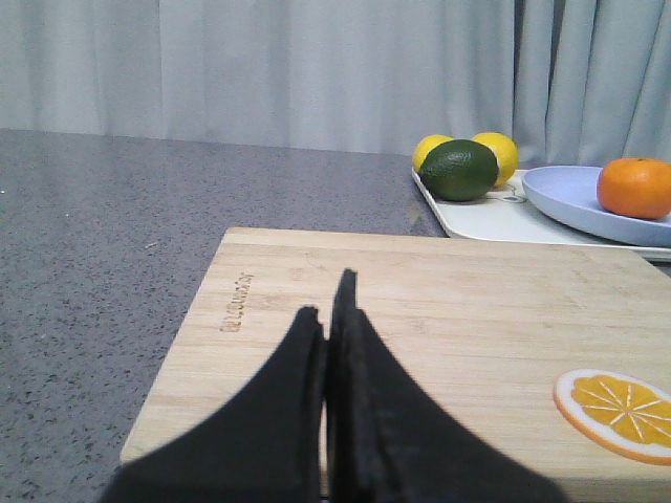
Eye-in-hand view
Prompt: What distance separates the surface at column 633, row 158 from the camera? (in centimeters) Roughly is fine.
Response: 52 centimeters

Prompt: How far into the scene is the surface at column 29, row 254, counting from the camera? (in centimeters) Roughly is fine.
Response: 38 centimeters

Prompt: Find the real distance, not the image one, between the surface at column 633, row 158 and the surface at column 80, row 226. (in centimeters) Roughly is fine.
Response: 53 centimeters

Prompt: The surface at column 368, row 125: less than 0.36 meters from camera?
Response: no

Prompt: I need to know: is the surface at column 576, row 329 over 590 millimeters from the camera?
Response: no

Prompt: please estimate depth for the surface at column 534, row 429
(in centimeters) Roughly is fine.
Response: 22 centimeters

